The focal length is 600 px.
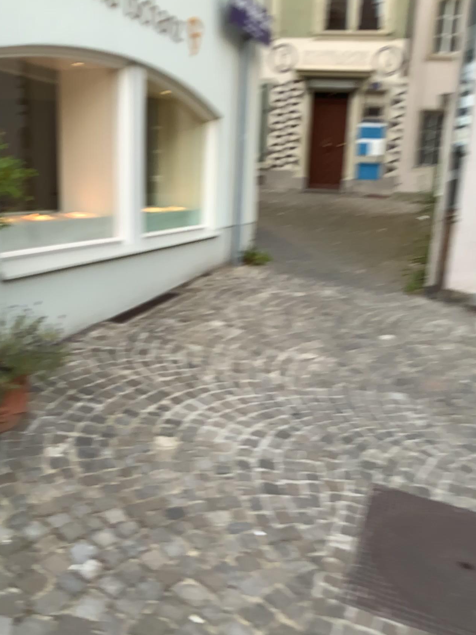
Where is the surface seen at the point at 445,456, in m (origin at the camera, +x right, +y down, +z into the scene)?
(1.06, 0.70, 3.01)

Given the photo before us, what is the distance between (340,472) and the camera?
2.76 m

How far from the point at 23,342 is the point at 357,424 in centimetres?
177

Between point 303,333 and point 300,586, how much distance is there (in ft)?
8.69

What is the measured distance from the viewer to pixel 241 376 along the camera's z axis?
3.71 metres

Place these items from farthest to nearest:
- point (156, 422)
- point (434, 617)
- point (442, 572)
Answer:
point (156, 422) → point (442, 572) → point (434, 617)

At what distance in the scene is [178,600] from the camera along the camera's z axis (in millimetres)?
1921

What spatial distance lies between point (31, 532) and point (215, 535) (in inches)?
26.2

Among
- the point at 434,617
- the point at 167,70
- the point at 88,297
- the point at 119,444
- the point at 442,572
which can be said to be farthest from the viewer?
the point at 167,70

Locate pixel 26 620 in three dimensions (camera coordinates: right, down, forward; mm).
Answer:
(-632, 903, 1784)

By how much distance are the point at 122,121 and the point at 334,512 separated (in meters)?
3.37

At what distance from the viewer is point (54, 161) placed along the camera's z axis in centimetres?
474

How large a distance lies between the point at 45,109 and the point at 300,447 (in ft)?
10.3

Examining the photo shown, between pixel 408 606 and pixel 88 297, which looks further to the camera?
pixel 88 297

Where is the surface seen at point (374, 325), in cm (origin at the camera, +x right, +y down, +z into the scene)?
(111, 7, 485)

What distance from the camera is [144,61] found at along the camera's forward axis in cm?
447

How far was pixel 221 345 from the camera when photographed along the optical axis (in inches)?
164

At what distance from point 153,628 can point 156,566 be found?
275 millimetres

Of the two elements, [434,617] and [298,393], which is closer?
[434,617]

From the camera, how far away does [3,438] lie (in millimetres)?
2723

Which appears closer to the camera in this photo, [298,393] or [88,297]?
[298,393]

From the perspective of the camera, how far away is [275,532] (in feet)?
7.55

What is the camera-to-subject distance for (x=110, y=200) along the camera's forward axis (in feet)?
15.5
